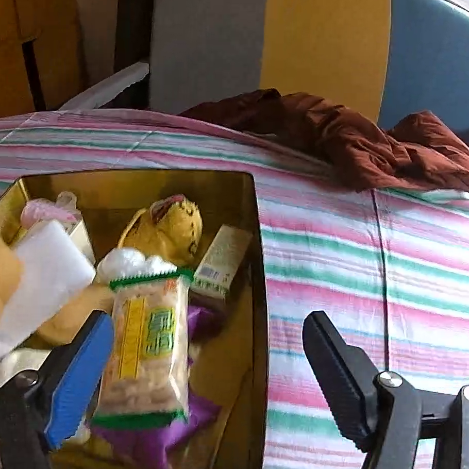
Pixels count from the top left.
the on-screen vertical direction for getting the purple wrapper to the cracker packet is up
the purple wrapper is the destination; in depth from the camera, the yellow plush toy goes closer
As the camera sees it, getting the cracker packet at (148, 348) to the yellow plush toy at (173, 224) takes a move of 6 mm to the right, 71 mm up and 92 mm forward.
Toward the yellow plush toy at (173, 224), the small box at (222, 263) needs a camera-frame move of 40 mm to the left, 31 mm up and 9 mm forward.
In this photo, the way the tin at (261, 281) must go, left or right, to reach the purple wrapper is left.
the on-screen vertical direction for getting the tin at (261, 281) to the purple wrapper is down
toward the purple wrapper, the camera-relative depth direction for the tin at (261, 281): closer
